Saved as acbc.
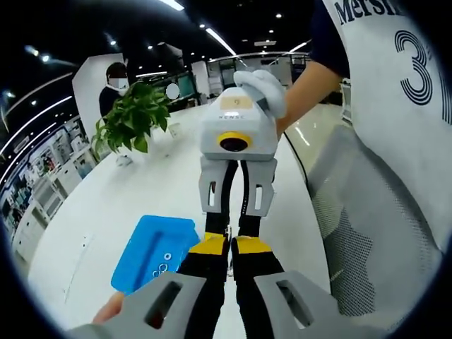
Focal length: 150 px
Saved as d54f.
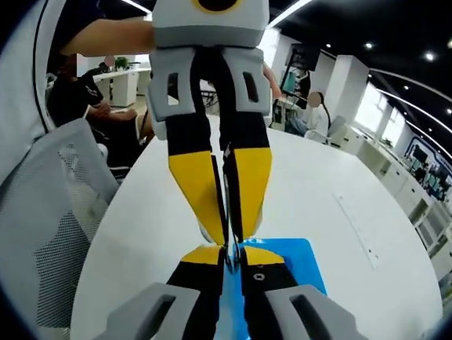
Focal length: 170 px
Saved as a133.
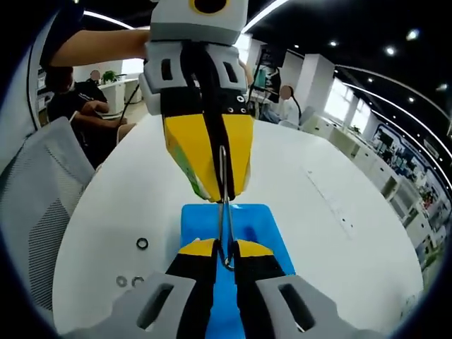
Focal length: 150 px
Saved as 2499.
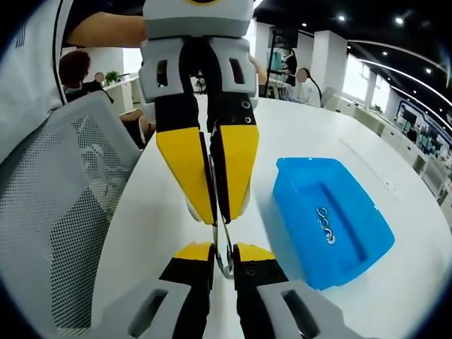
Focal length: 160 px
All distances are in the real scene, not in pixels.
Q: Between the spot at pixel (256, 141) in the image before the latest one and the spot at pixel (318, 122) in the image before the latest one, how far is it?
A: I get 333.1 centimetres.
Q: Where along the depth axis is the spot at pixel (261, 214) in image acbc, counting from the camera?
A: 14.6 centimetres from the camera.
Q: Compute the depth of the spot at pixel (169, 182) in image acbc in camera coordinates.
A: Depth: 44.1 centimetres.
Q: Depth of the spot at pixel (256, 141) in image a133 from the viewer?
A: 54.8 centimetres, roughly.
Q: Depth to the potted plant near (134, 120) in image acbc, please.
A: Somewhere near 43.3 centimetres.
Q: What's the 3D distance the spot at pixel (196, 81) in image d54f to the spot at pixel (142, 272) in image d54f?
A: It comes to 23.7 centimetres.
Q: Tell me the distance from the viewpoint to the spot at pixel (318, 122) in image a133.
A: I'd say 293.3 centimetres.
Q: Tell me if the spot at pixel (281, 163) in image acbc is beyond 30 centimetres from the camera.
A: Yes.
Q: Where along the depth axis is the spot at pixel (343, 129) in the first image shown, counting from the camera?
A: I'd estimate 23.1 centimetres.
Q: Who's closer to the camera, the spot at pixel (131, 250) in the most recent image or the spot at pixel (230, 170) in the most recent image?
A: The spot at pixel (230, 170) in the most recent image is closer.
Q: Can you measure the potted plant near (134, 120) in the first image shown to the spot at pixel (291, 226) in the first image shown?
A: Just about 56.5 centimetres.
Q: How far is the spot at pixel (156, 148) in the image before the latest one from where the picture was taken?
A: Depth: 36.8 centimetres.
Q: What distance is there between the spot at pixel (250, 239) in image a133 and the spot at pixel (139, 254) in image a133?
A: Just about 16.7 centimetres.
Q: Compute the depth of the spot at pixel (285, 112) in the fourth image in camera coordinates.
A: Looks like 58.6 centimetres.
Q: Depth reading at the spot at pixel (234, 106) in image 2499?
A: 8.1 centimetres or so.
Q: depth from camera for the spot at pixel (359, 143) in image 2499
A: 44.4 centimetres from the camera.
